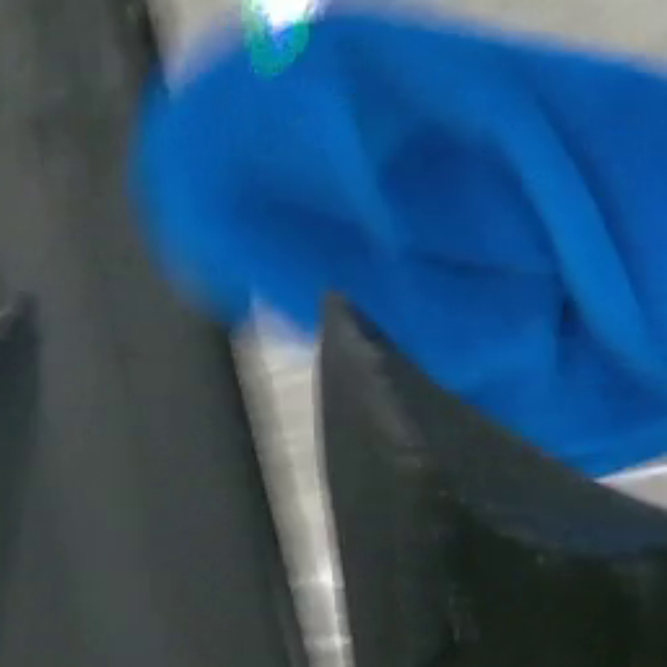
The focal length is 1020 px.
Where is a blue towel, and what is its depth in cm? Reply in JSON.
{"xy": [642, 260], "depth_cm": 26.5}
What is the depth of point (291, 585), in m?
0.308
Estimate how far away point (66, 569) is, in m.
0.332
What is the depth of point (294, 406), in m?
0.305
